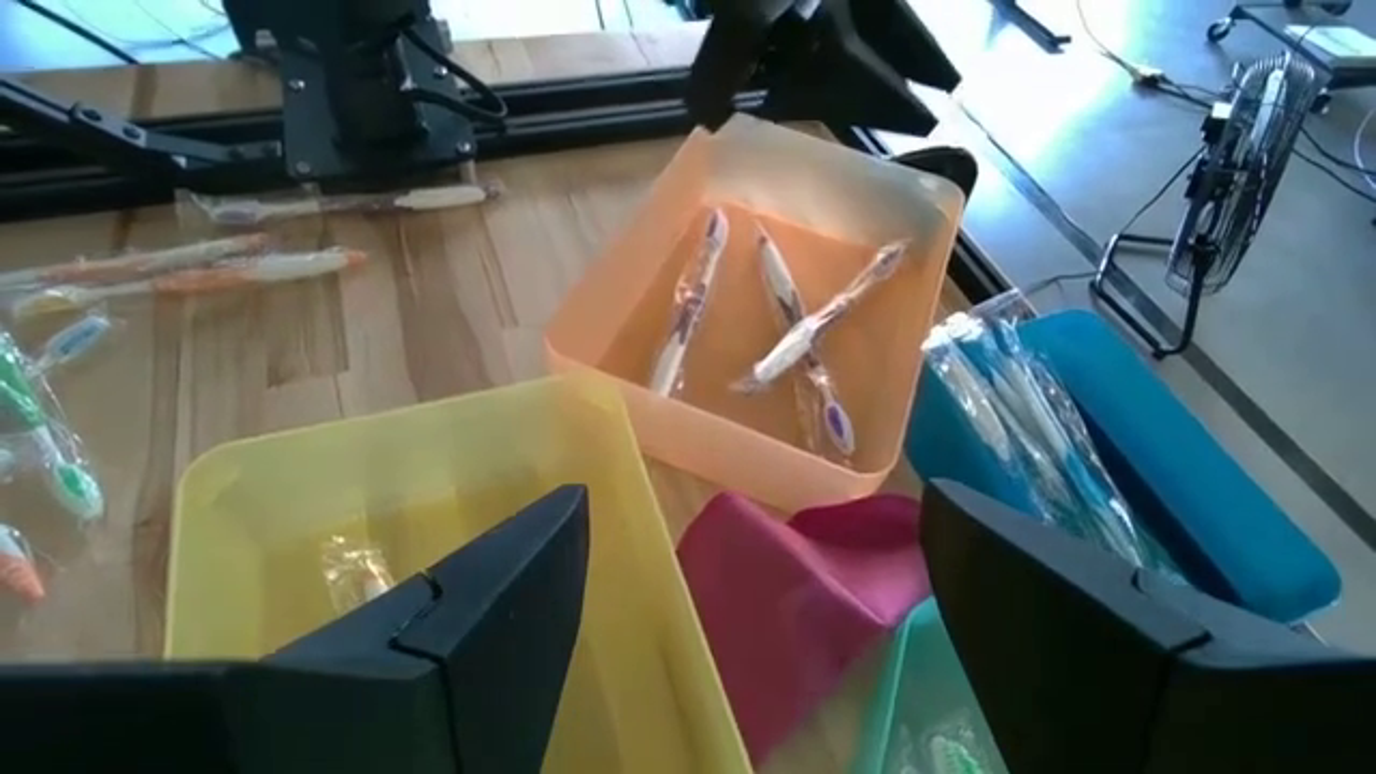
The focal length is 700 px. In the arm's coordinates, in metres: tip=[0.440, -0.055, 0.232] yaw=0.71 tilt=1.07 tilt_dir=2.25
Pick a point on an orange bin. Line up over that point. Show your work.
Orange bin: pixel (766, 323)
Where the gripper would land: below the picture
Offset right in the picture ≈ 0.044 m
Offset up in the picture ≈ 0.268 m
Picture right, in the arm's axes = (cos(yaw), sin(yaw)) = (cos(0.71), sin(0.71)) = (0.758, 0.652)
Picture up, in the arm's axes = (-sin(yaw), cos(yaw)) = (-0.652, 0.758)
Move = offset right × picture right + offset up × picture up = 0.044 × (0.758, 0.652) + 0.268 × (-0.652, 0.758) = (-0.141, 0.232) m
New position = tip + move = (0.440, -0.055) + (-0.141, 0.232) = (0.299, 0.177) m
Distance to move = √((-0.141)² + 0.232²) = 0.271 m
Lined up to begin with (within 0.02 m)? 0.271 ≥ 0.02, so no
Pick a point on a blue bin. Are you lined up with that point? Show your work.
Blue bin: pixel (1033, 439)
Where the gripper would land: below the picture
Offset right in the picture ≈ 0.168 m
Offset up in the picture ≈ 0.151 m
Picture right, in the arm's axes = (cos(yaw), sin(yaw)) = (cos(0.71), sin(0.71)) = (0.758, 0.652)
Picture up, in the arm's axes = (-sin(yaw), cos(yaw)) = (-0.652, 0.758)
Move = offset right × picture right + offset up × picture up = 0.168 × (0.758, 0.652) + 0.151 × (-0.652, 0.758) = (0.029, 0.224) m
New position = tip + move = (0.440, -0.055) + (0.029, 0.224) = (0.469, 0.169) m
Distance to move = √(0.029² + 0.224²) = 0.226 m
Lined up (within 0.02 m)? 0.226 ≥ 0.02, so no
